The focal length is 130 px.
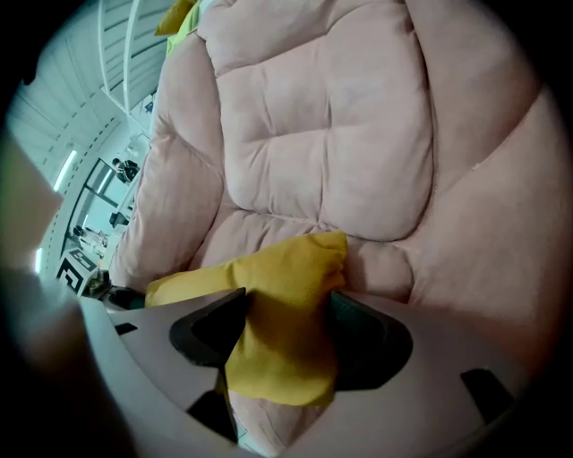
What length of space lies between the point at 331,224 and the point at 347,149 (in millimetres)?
98

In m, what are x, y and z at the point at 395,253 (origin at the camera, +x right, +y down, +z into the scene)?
(0.123, 0.031, 0.128)

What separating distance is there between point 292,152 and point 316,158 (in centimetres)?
4.4

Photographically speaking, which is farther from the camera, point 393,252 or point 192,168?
point 192,168

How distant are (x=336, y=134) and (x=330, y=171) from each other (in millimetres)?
46

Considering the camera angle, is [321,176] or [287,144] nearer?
[321,176]

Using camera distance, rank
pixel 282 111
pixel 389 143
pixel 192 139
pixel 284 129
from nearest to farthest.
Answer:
pixel 389 143 → pixel 282 111 → pixel 284 129 → pixel 192 139

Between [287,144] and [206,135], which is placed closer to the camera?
[287,144]

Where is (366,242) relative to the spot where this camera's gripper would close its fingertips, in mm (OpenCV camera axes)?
(105, -33, 44)

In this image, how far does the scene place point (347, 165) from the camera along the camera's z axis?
0.444 ft

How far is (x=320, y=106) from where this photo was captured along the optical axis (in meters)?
0.134

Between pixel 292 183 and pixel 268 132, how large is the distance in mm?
102

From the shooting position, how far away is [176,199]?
22.4 centimetres

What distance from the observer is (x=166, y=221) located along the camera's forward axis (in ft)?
0.701

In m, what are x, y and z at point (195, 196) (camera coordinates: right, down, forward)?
(-0.189, -0.063, 0.247)

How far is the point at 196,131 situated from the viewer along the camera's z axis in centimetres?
21.6

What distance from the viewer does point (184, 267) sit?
24.9cm

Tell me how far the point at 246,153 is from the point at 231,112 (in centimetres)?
8.7

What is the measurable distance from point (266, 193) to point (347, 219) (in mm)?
143

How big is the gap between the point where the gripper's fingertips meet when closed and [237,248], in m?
0.159

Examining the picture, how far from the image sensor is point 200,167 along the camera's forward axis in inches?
9.76

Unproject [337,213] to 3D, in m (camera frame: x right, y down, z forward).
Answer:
(0.064, -0.017, 0.164)

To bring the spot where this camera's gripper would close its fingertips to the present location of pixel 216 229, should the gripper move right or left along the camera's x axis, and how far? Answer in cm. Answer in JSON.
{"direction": "left", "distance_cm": 14.5}

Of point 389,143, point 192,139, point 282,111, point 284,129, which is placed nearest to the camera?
point 389,143

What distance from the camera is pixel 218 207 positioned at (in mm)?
291

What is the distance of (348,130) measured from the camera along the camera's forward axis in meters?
0.123
